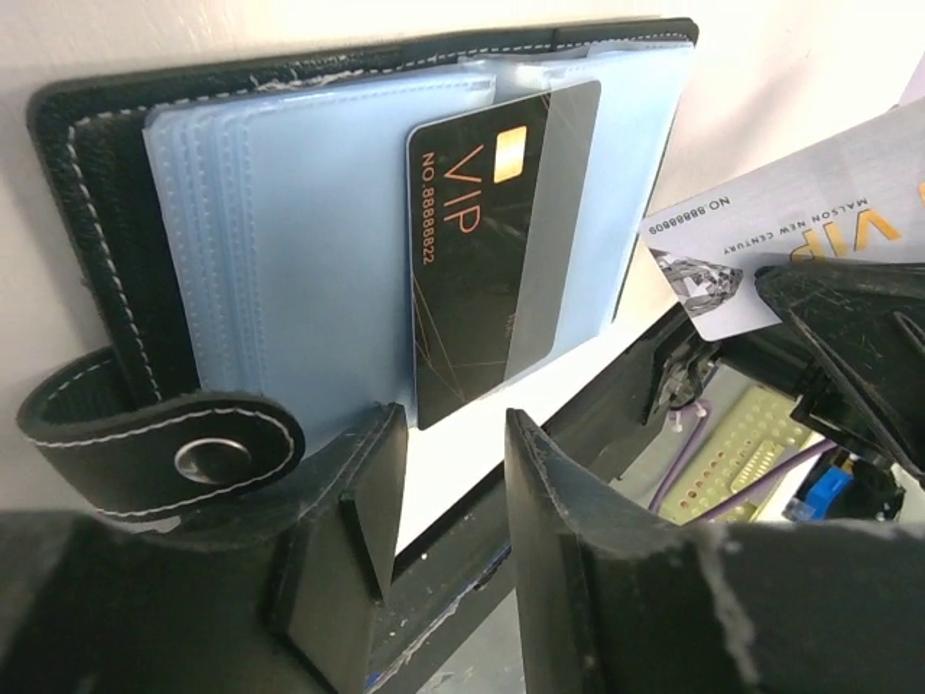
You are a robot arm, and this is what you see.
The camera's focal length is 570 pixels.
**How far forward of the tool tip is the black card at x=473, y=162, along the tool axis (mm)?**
22 mm

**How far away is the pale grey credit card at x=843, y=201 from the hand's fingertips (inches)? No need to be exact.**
5 in

